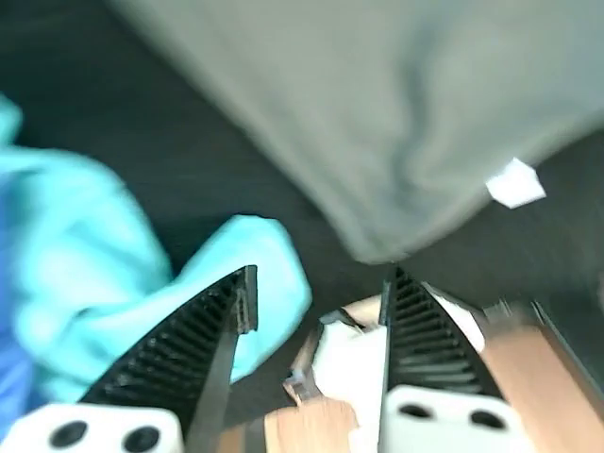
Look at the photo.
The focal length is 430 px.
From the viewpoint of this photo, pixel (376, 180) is 197 mm away.
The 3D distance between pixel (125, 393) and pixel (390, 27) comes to 153 mm.
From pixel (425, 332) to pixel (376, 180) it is 109 mm.
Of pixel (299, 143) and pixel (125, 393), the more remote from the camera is pixel (299, 143).
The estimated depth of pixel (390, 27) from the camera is 165 mm.
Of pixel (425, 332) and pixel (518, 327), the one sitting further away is pixel (518, 327).
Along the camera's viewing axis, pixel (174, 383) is 85 mm out.
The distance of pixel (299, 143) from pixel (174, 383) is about 120 mm.
